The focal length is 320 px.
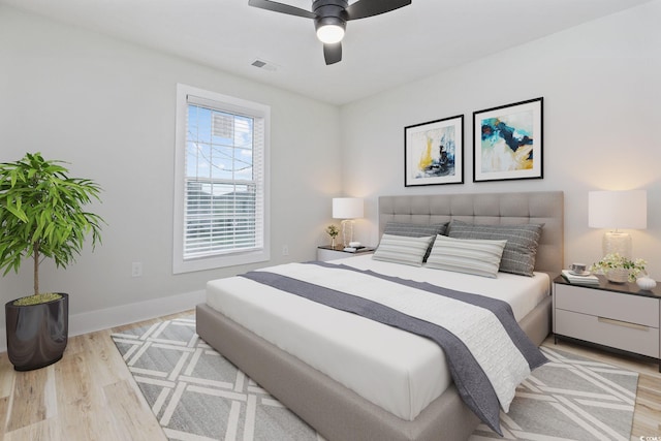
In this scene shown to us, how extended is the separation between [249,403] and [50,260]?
2.21m

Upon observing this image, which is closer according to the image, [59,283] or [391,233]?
[59,283]

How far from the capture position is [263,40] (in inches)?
118

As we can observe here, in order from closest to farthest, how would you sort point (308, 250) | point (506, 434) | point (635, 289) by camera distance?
point (506, 434)
point (635, 289)
point (308, 250)

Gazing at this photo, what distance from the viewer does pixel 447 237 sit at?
3.17 meters

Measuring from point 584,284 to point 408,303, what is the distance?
1522 mm

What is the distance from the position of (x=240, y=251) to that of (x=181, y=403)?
7.21 feet

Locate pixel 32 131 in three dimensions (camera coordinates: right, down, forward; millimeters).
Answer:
(-2444, -728, 2594)

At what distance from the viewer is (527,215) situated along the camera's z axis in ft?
9.83

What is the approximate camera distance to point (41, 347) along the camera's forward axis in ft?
7.17

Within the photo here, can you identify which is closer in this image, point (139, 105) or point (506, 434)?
point (506, 434)

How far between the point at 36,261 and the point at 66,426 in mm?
1258

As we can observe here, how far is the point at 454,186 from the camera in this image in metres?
3.62

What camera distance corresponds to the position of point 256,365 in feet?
6.28

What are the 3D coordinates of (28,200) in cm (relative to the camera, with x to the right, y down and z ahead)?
(-205, -13, 214)

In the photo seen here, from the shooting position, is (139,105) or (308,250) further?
(308,250)

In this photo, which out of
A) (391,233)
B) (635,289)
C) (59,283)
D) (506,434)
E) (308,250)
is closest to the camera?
(506,434)

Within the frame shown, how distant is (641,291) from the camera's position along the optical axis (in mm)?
2164

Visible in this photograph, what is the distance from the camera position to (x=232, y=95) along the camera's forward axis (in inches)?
147

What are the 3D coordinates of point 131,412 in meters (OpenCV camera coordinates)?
(-1.09, 1.05, 1.74)

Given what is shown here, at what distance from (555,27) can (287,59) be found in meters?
2.50

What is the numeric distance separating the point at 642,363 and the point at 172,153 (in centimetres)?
434

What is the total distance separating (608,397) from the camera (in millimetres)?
1829
